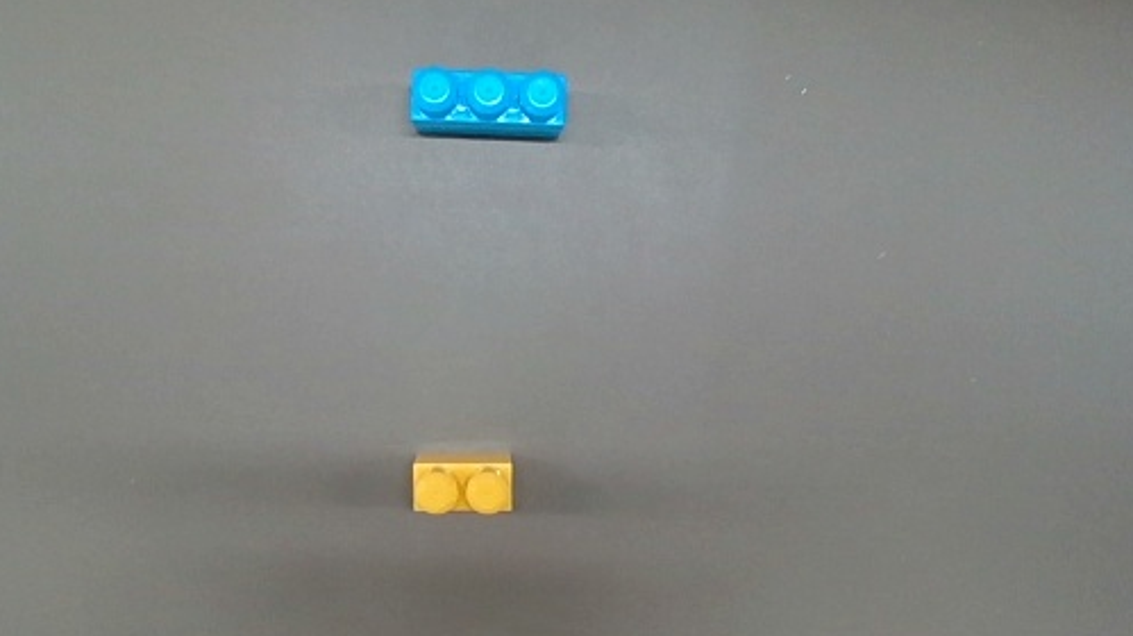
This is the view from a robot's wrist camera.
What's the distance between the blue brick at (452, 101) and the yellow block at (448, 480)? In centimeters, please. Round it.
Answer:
Around 23 cm.
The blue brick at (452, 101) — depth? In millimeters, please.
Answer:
Roughly 525 mm from the viewpoint.
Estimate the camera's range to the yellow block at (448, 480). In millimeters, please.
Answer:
The camera is 541 mm from the yellow block at (448, 480).
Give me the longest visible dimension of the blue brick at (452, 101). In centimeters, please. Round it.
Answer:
Maybe 9 cm.
